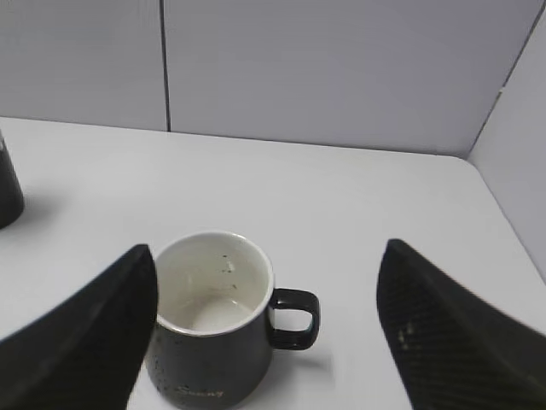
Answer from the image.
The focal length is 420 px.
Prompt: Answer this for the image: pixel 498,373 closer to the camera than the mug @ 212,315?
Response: yes

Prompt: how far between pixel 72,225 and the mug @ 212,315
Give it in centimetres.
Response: 16.5 cm

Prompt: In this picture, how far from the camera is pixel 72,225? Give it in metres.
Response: 0.392 m

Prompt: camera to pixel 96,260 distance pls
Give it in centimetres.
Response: 36.3 cm

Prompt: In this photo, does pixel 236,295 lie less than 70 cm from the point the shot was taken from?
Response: yes

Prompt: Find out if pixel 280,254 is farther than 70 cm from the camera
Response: no

